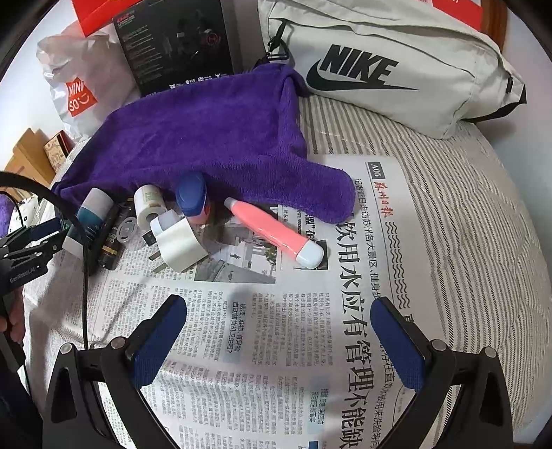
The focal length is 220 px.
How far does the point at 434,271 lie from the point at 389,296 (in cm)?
4.8

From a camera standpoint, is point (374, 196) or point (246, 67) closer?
point (374, 196)

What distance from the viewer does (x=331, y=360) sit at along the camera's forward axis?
0.104 metres

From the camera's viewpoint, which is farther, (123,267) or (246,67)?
(246,67)

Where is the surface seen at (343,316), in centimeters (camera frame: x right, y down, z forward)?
(4.3, 5.8, 12.3)

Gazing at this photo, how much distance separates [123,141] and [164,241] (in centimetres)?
25.5

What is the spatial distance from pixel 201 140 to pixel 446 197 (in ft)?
0.906

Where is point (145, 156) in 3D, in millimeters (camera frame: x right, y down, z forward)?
(-165, -89, 229)

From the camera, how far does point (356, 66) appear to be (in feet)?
0.636

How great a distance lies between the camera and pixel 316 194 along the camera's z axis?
0.150 m

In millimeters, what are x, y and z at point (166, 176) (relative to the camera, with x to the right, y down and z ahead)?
(-93, -41, 163)

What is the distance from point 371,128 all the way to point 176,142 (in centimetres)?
24.1

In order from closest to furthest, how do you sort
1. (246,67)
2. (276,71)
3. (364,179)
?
(364,179) → (276,71) → (246,67)

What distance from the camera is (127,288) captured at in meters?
0.146

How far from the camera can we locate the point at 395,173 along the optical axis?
0.172 meters

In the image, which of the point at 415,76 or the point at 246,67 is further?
the point at 246,67

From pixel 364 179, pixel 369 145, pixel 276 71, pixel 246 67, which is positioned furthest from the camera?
pixel 246 67

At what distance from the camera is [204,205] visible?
0.152 meters

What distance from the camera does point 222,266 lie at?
151 millimetres

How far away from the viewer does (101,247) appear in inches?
6.24

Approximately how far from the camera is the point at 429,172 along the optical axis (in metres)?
0.185

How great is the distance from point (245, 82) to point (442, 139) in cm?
29.5

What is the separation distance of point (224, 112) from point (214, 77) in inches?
6.07
